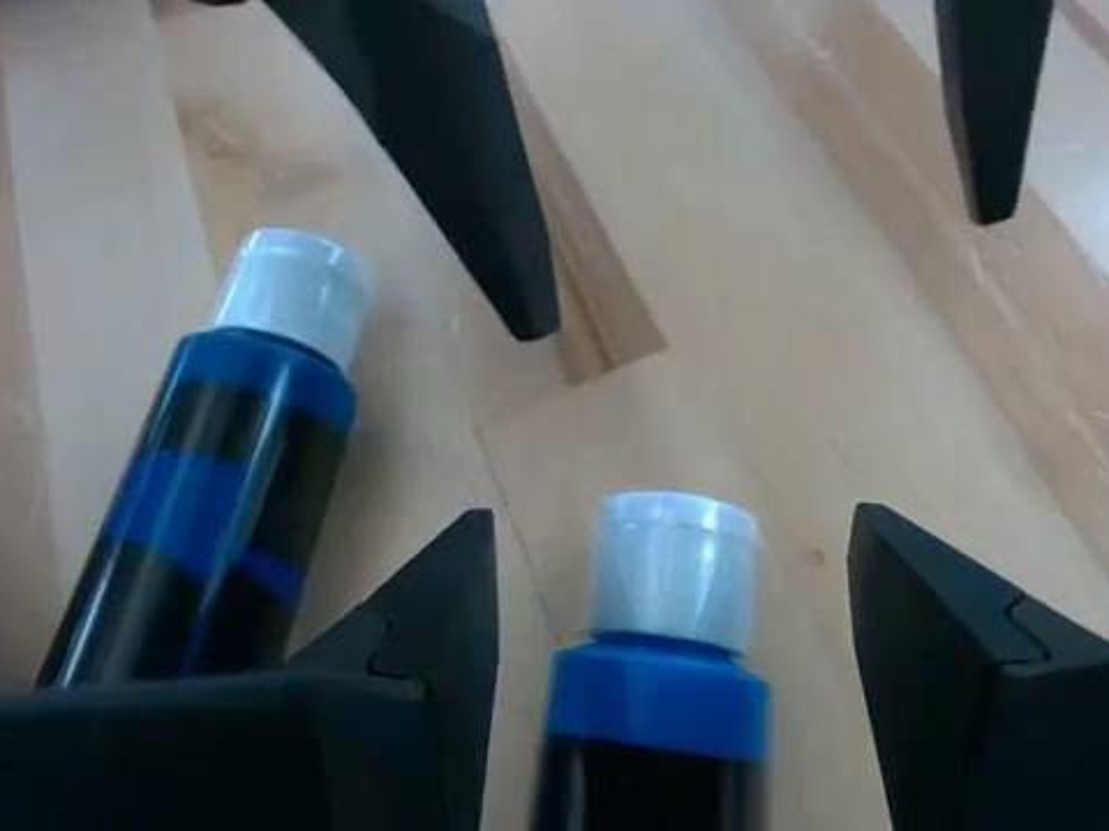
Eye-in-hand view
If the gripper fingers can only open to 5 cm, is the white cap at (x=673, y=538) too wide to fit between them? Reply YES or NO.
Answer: NO
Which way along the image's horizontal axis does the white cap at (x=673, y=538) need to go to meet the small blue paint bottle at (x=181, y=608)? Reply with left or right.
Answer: left
